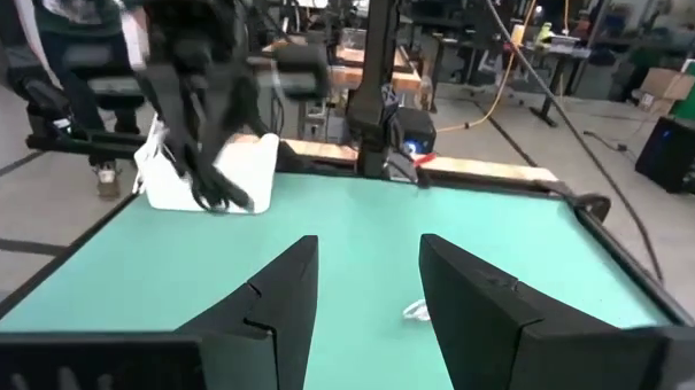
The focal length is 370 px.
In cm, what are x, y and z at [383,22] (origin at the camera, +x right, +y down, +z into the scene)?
(5.3, -25.8, 55.4)

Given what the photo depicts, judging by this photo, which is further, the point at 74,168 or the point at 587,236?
the point at 74,168

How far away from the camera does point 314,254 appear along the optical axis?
0.092m

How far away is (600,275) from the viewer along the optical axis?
19.95 inches

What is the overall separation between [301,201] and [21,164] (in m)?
2.603

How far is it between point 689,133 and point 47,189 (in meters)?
4.116

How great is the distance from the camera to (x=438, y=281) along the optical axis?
9.2 cm

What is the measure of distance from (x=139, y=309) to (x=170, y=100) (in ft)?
0.820

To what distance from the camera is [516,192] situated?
0.680 m

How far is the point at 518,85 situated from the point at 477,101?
1.590ft

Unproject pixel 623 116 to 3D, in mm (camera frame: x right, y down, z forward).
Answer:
(3234, -924, 4368)

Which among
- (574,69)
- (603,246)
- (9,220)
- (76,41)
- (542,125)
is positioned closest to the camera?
(76,41)

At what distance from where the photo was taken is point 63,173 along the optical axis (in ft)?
7.354

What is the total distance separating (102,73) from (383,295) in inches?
13.71

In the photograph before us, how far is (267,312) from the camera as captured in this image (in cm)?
6.2

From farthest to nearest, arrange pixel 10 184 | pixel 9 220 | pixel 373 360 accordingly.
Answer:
1. pixel 10 184
2. pixel 9 220
3. pixel 373 360

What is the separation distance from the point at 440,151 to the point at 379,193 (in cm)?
245.7

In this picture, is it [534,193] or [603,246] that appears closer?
[603,246]

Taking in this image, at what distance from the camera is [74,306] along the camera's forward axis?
0.380 m

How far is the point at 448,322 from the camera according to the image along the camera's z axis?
0.088 meters

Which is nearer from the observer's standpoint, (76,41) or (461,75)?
(76,41)

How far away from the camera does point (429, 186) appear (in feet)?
2.158

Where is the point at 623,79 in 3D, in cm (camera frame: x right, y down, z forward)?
(338.2, -141.7, 456.1)
